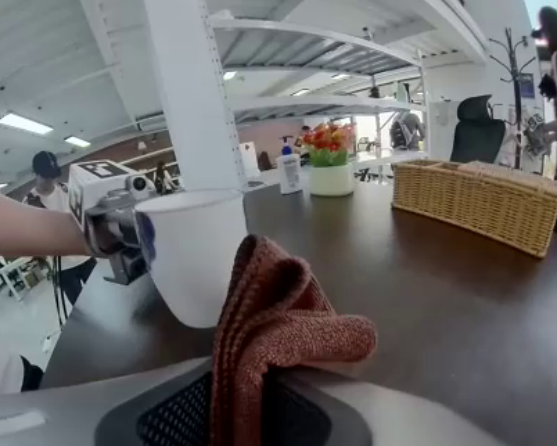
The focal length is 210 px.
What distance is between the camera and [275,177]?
3.916 feet

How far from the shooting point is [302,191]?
67.5 cm

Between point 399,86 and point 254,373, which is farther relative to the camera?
point 399,86

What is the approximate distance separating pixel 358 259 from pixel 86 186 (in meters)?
0.34

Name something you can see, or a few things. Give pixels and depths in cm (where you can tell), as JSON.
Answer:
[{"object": "mug", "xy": [193, 255]}, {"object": "cloth", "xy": [266, 323], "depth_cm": 8.4}]

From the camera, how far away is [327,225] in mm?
404

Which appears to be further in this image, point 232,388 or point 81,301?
point 81,301

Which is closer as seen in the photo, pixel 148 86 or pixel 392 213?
pixel 392 213

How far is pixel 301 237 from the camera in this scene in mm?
367

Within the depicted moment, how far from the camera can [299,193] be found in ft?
2.17

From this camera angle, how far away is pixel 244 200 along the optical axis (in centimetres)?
69.4

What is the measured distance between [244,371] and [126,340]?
0.18 m

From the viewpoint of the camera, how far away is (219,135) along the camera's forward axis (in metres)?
0.86

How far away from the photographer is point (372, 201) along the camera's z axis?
0.51 m

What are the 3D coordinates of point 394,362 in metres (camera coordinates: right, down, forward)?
(0.095, 0.104, 0.135)

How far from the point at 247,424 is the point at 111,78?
154.89 inches

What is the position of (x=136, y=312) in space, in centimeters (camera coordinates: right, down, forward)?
(-17.4, 10.8, 20.5)

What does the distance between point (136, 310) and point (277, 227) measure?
29.4 centimetres
